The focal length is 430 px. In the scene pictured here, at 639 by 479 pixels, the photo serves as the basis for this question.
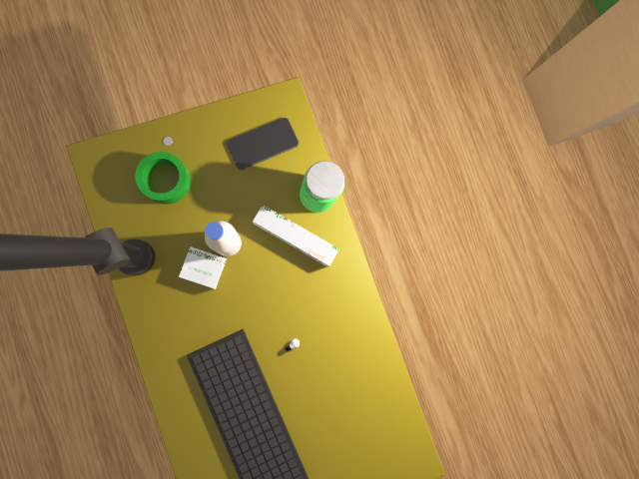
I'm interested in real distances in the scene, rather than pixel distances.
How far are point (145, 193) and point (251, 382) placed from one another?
0.46m

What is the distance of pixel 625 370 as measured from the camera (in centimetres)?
192.1

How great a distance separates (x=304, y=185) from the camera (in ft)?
2.85

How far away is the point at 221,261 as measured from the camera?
3.059ft

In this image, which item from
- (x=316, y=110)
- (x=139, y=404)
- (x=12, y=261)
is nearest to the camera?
(x=12, y=261)

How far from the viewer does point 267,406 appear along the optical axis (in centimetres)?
92.4

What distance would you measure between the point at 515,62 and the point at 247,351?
1.87m

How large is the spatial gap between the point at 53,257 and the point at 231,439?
0.54 meters

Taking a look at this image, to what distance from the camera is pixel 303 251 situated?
0.97 meters

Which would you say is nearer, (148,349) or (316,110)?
(148,349)

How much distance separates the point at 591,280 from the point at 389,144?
110.1 cm

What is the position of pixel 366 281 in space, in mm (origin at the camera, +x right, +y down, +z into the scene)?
(109, 98, 993)

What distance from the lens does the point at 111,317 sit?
67.30 inches

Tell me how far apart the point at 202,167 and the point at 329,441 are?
67.4 centimetres

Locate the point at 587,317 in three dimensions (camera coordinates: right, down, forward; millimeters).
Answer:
(1197, 350, 1927)

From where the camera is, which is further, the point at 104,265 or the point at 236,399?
the point at 236,399

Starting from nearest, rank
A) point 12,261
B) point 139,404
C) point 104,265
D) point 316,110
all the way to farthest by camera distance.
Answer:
point 12,261 → point 104,265 → point 139,404 → point 316,110

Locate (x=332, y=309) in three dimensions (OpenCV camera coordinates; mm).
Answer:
(31, 159, 978)

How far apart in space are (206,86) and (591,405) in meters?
2.17

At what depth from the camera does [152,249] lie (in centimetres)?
93.1

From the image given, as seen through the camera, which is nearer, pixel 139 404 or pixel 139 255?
pixel 139 255

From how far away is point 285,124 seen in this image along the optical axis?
1.00 meters

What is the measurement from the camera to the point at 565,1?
208.1 cm
